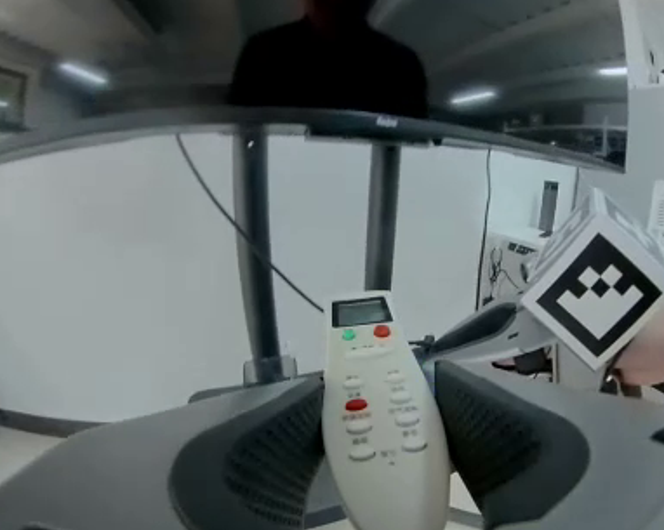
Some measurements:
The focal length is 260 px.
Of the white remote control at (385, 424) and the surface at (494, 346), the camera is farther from the surface at (494, 346).
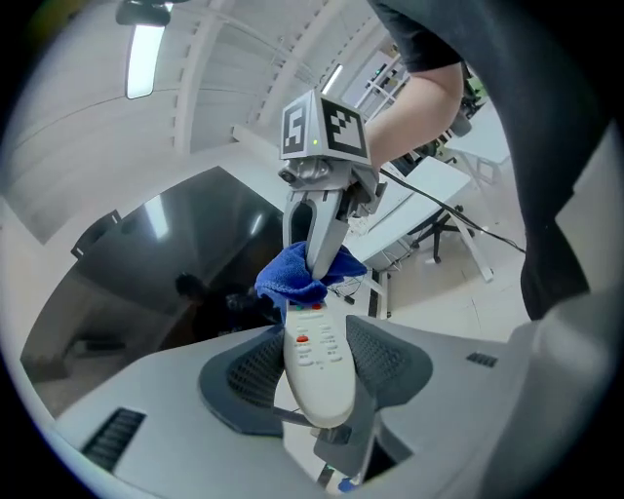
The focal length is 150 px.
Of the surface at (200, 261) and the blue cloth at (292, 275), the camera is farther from the surface at (200, 261).
